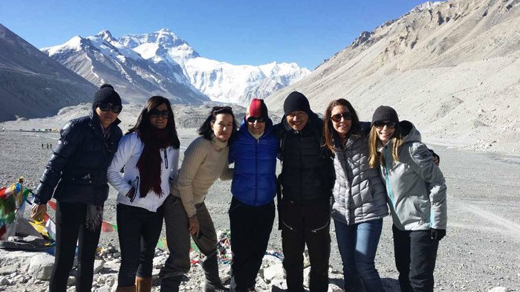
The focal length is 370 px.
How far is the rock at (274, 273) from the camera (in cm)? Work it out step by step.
Edges: (263, 275), (284, 270)
True size ~ 27.1 cm
Apparent size = sqrt((284 - 263)**2 + (275 - 270)**2) = 22 px
Distance from the camera = focal length * true size / apparent size = 370 * 27.1 / 22 = 455.8 cm
